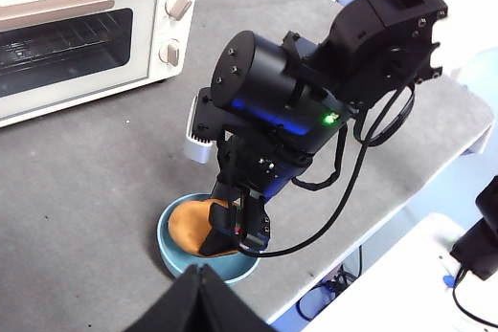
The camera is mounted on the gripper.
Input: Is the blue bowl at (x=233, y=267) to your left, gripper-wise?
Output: No.
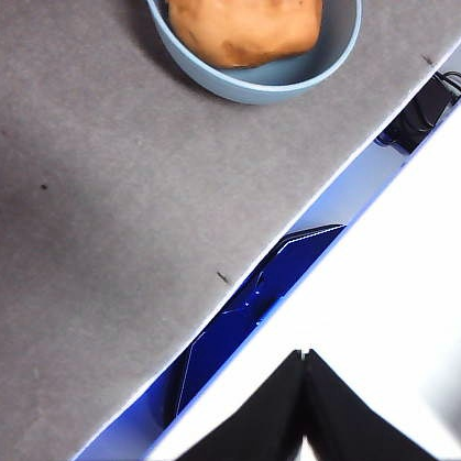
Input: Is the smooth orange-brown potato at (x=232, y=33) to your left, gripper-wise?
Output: Yes.
